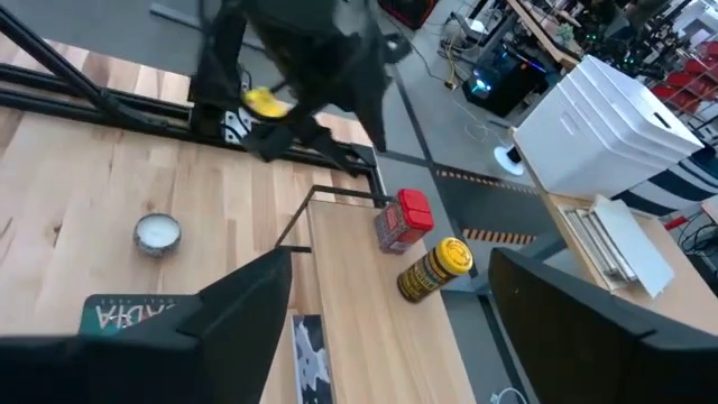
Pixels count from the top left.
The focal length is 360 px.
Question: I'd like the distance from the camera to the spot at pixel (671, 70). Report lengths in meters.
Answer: ~3.498 m.

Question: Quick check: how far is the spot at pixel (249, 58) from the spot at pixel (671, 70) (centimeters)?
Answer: ~391.3 cm.

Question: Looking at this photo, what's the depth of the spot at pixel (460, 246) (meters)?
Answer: ~0.469 m.

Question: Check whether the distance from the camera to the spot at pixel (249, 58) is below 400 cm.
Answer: Yes.

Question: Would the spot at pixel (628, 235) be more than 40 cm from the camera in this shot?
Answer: Yes.

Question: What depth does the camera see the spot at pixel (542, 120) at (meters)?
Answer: ~1.179 m.

